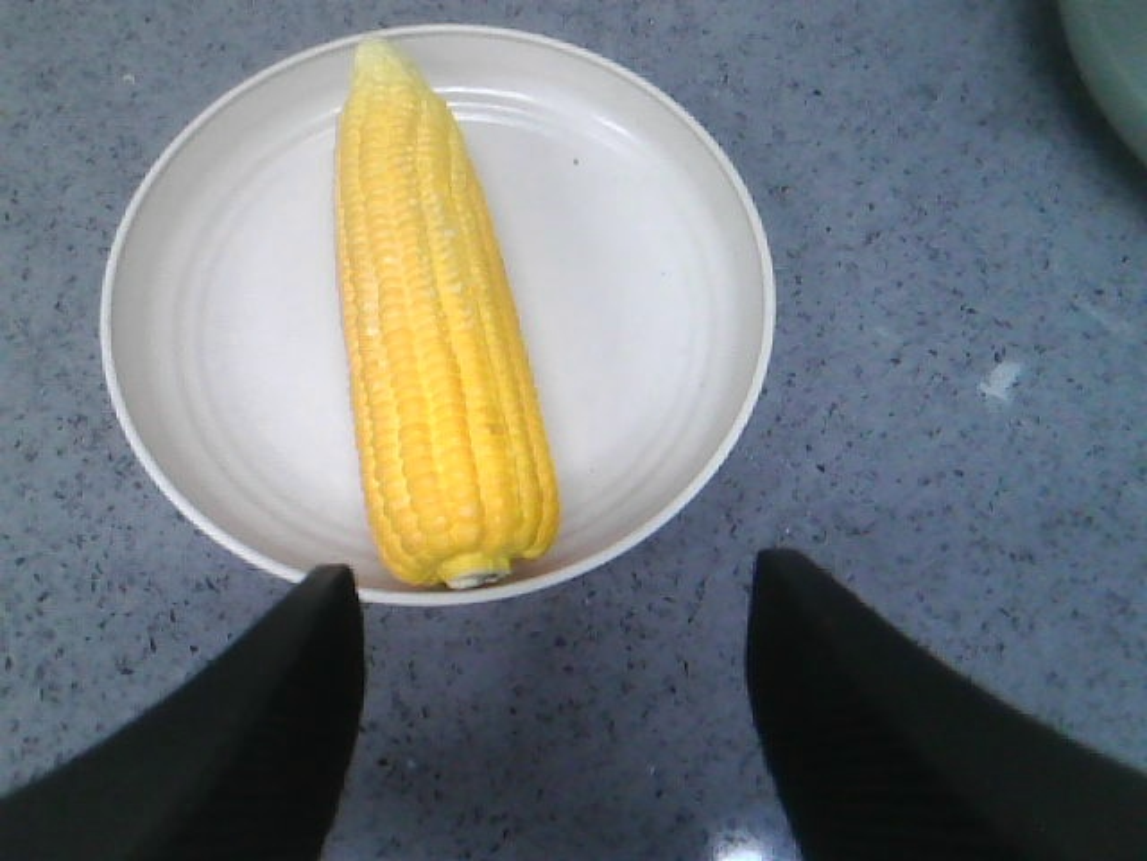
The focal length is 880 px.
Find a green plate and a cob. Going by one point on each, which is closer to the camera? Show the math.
Green plate: at (1104, 27), depth ≈ 30.0 cm
Cob: at (459, 485), depth ≈ 20.7 cm
Depths: 20.7 < 30.0
Closer: cob
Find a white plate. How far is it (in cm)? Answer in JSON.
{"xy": [631, 232], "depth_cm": 29.2}
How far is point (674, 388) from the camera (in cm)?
26.9
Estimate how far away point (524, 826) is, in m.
0.225
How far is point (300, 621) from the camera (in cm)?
9.7
